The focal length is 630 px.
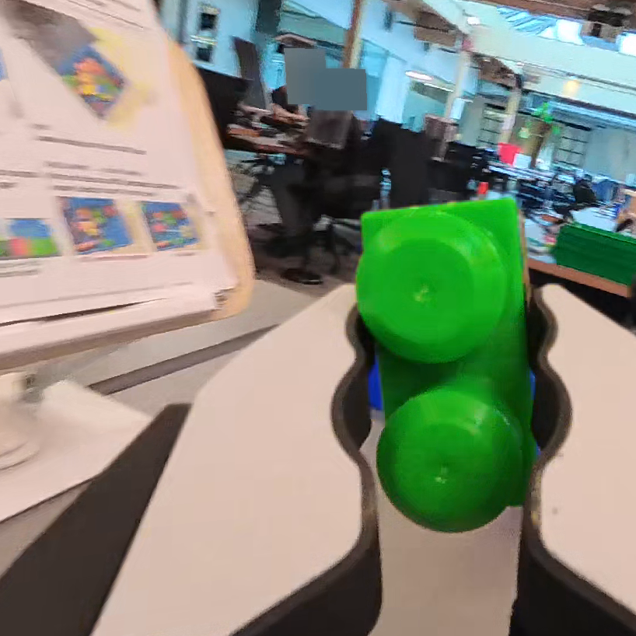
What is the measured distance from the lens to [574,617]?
63mm

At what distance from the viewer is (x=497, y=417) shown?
106 millimetres

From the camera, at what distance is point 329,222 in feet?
15.201

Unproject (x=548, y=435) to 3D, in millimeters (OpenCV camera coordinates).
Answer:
(38, 19, 97)

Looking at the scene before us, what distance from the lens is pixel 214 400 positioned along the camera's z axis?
99mm

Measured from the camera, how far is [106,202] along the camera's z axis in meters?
0.455

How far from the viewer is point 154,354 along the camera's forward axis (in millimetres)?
718

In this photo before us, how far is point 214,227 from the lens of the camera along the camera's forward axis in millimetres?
535

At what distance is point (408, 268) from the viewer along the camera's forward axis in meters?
0.106

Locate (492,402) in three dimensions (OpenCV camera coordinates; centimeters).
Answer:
(3.3, 1.6, 11.1)

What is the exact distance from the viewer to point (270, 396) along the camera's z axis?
0.322 ft
